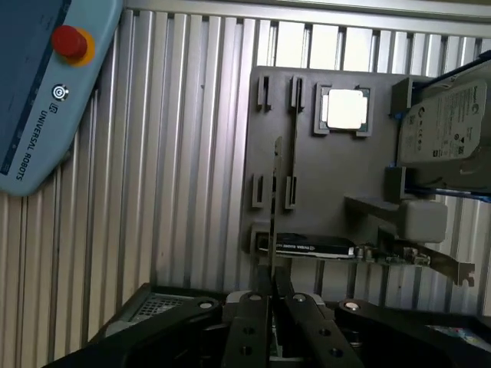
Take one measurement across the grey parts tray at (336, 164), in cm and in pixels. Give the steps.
Actual size: about 16.2 cm
Edge pixels: (246, 157), (385, 166)
Size in the image = sqrt((385 - 246)^2 + (166 - 157)^2) = 139 px
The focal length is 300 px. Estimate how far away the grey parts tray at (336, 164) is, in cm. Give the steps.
Distance = focal length * actual size / size in the image = 300 * 16.2 / 139 = 35.0 cm
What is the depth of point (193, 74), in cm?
35.1
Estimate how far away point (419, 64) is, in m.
0.350
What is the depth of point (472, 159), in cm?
23.2
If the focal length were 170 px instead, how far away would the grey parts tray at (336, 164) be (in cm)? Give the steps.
Distance = focal length * actual size / size in the image = 170 * 16.2 / 139 = 19.8 cm
